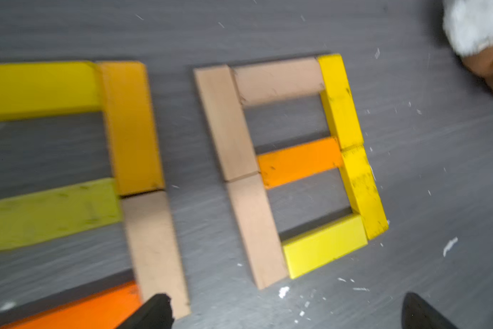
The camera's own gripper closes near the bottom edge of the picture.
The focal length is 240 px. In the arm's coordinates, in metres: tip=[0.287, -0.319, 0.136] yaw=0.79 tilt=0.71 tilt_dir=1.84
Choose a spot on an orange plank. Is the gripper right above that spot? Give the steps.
Orange plank: at (296, 162)
Where the gripper would land: (224, 254)
Offset right in the picture ≈ 0.062 m
Offset up in the picture ≈ 0.077 m
Picture right, in the arm's axes = (cos(yaw), sin(yaw)) = (cos(0.79), sin(0.79)) = (0.704, 0.710)
Picture up, in the arm's axes = (-sin(yaw), cos(yaw)) = (-0.710, 0.704)
Move = offset right × picture right + offset up × picture up = 0.062 × (0.704, 0.710) + 0.077 × (-0.710, 0.704) = (-0.011, 0.098) m
Goal = tip + move = (0.287, -0.319) + (-0.011, 0.098) = (0.276, -0.221) m
Length of the move = √((-0.011)² + 0.098²) = 0.099 m
Lined up (within 0.02 m)? 0.099 ≥ 0.02, so no
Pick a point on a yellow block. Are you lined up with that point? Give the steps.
Yellow block: at (336, 238)
Where the gripper would land: (224, 254)
Offset right in the picture ≈ 0.105 m
Offset up in the picture ≈ 0.009 m
Picture right, in the arm's axes = (cos(yaw), sin(yaw)) = (cos(0.79), sin(0.79)) = (0.704, 0.710)
Picture up, in the arm's axes = (-sin(yaw), cos(yaw)) = (-0.710, 0.704)
Move = offset right × picture right + offset up × picture up = 0.105 × (0.704, 0.710) + 0.009 × (-0.710, 0.704) = (0.068, 0.081) m
Goal = tip + move = (0.287, -0.319) + (0.068, 0.081) = (0.355, -0.238) m
Length of the move = √(0.068² + 0.081²) = 0.106 m
Lined up (within 0.02 m)? 0.106 ≥ 0.02, so no
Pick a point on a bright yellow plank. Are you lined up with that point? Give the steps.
Bright yellow plank: at (6, 229)
Where the gripper would land: (224, 254)
Offset right in the picture ≈ -0.135 m
Offset up in the picture ≈ 0.025 m
Picture right, in the arm's axes = (cos(yaw), sin(yaw)) = (cos(0.79), sin(0.79)) = (0.704, 0.710)
Picture up, in the arm's axes = (-sin(yaw), cos(yaw)) = (-0.710, 0.704)
Move = offset right × picture right + offset up × picture up = -0.135 × (0.704, 0.710) + 0.025 × (-0.710, 0.704) = (-0.113, -0.078) m
Goal = tip + move = (0.287, -0.319) + (-0.113, -0.078) = (0.174, -0.397) m
Length of the move = √((-0.113)² + (-0.078)²) = 0.137 m
Lined up (within 0.02 m)? 0.137 ≥ 0.02, so no
